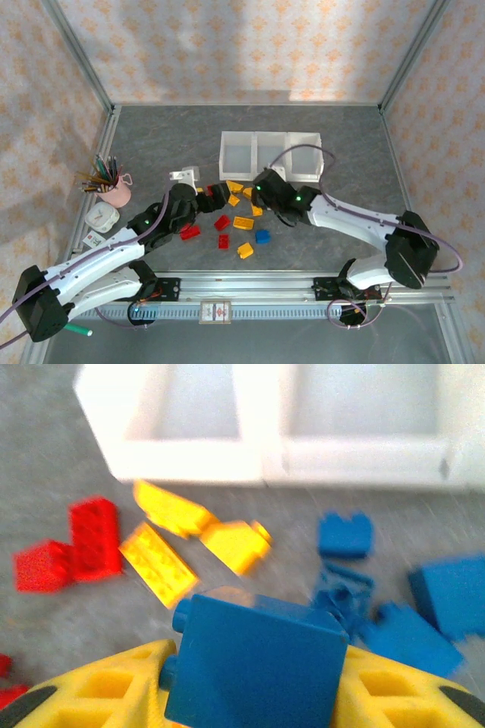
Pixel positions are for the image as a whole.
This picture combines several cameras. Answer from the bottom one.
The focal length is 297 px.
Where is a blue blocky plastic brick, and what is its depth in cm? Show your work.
Location: (257, 663)
Edges: (175, 658), (338, 684)
Span in pixels = √((338 − 175)² + (684 − 658)²) = 165 px
Actual span ≈ 3.8 cm
Depth = focal length × actual span / span in pixels = 297 × 3.8 / 165 = 6.8 cm
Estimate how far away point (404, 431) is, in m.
0.207
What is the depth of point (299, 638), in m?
0.068
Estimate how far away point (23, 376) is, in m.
0.332
